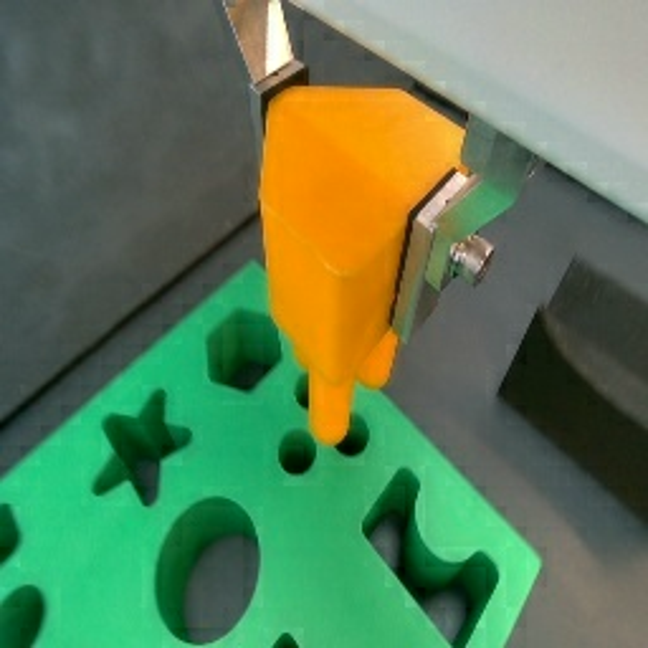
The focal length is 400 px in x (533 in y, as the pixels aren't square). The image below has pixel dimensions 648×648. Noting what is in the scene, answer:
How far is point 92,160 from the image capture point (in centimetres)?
30.6

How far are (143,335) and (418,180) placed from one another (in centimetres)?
28.0

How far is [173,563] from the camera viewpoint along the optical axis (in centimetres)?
21.6

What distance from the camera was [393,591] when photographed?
7.44 inches

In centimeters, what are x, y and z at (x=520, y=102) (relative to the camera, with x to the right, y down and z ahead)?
(3.4, -2.8, 6.5)

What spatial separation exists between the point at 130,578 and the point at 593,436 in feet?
0.901

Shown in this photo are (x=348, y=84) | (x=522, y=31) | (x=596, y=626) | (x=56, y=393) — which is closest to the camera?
(x=522, y=31)

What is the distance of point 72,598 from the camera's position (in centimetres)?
19.0

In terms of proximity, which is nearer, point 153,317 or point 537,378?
point 537,378

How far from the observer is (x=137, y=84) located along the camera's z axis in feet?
1.049

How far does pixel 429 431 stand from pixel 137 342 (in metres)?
0.236

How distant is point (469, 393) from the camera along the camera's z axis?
0.296 metres

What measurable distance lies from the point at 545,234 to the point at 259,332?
0.934 feet

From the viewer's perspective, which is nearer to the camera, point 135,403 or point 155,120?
point 135,403

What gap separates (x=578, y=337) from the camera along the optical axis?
12.13 inches

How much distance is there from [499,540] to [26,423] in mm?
324

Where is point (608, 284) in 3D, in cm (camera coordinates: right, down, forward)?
(22.4, -2.4, 30.1)

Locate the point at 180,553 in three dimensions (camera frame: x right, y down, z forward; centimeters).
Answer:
(-7.6, 9.6, 22.2)

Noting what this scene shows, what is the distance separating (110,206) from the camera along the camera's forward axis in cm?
31.8

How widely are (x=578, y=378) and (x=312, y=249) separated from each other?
0.692 ft

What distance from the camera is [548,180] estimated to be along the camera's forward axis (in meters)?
0.416

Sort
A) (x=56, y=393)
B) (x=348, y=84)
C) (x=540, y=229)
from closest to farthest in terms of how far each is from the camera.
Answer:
(x=56, y=393) < (x=540, y=229) < (x=348, y=84)

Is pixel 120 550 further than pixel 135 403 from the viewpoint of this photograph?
No
